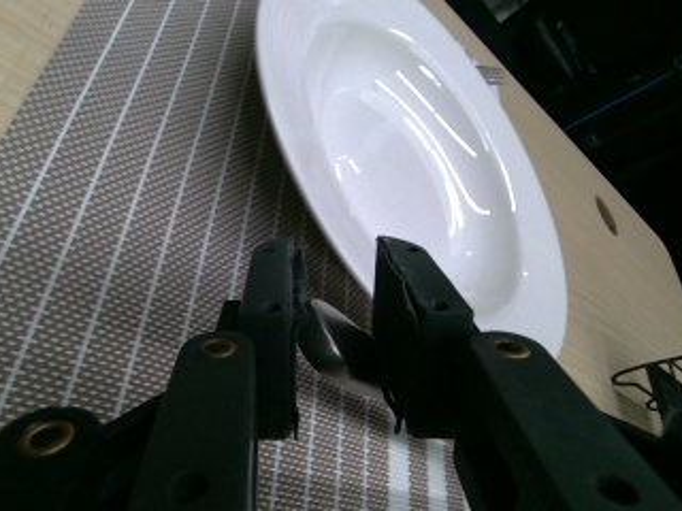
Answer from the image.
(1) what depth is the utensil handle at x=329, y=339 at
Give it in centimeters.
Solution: It's about 9.2 centimeters away.
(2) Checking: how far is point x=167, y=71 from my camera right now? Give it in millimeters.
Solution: Around 161 millimeters.
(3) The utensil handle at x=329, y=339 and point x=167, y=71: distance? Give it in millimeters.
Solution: Roughly 124 millimeters in a straight line.
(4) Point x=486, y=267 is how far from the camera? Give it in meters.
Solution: Point x=486, y=267 sits about 0.248 meters away.
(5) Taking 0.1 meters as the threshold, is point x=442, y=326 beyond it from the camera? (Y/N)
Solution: N
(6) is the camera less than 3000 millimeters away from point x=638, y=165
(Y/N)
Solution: Y
